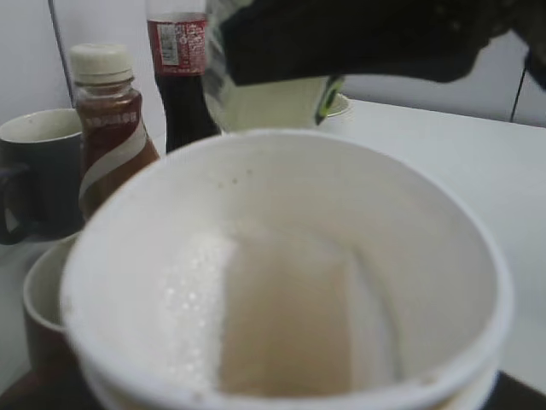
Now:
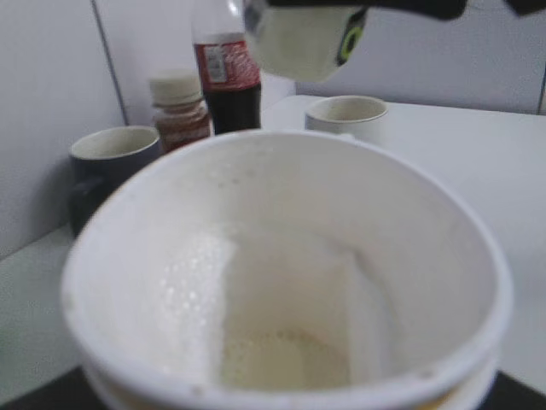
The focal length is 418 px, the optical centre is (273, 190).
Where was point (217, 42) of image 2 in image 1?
[172, 20]
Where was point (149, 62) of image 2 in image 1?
[102, 40]
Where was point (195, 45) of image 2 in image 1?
[149, 22]
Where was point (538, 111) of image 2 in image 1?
[511, 119]
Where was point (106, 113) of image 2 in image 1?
[47, 91]
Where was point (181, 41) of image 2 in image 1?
[140, 19]
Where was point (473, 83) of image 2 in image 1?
[447, 86]
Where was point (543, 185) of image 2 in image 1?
[508, 196]
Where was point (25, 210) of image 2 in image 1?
out of view
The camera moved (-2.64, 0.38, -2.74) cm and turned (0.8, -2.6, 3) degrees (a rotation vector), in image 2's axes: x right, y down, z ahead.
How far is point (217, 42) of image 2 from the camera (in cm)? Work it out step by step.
In image 1: (172, 20)
Lens distortion: small
Corrected for the turn = (172, 20) rotated by (-0.8, 2.6, -3) degrees = (184, 33)
Shift in x = 184 - 217 = -33 px
Pixels from centre = 184 - 273 = -89 px
Depth = (focal length × move right - pixels from centre × move ahead) / shift = (418 × (-2.64) - (-89) × (-2.74)) / (-33) = (-1103.52 - 243.86) / (-33) = -1347.38 / (-33) = 40.8 cm
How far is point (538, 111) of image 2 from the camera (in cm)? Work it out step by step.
In image 1: (511, 119)
Lens distortion: small
Corrected for the turn = (511, 119) rotated by (-0.8, 2.6, -3) degrees = (532, 110)
Shift in x = 532 - 538 = -6 px, too small to triangulate
Depth by eye ≈ 63.8 cm
